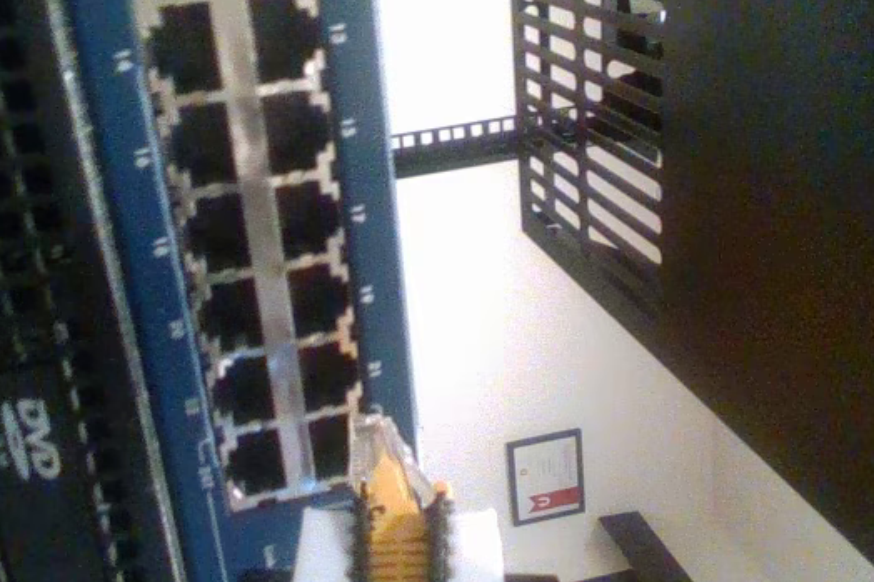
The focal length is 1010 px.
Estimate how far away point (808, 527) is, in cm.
349.6
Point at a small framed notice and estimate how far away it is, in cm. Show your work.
Position in the image: (544, 479)
Endpoints: (507, 481), (582, 474)
Size in the image = √((582 − 507)² + (481 − 474)²) = 75 px
Physical size ≈ 31.3 cm
Distance from the camera = focal length × physical size / size in the image = 1010 × 31.3 / 75 = 421.5 cm
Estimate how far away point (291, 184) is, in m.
0.155
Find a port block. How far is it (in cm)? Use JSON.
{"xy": [251, 249], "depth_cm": 15.7}
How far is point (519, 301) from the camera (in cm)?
363.2
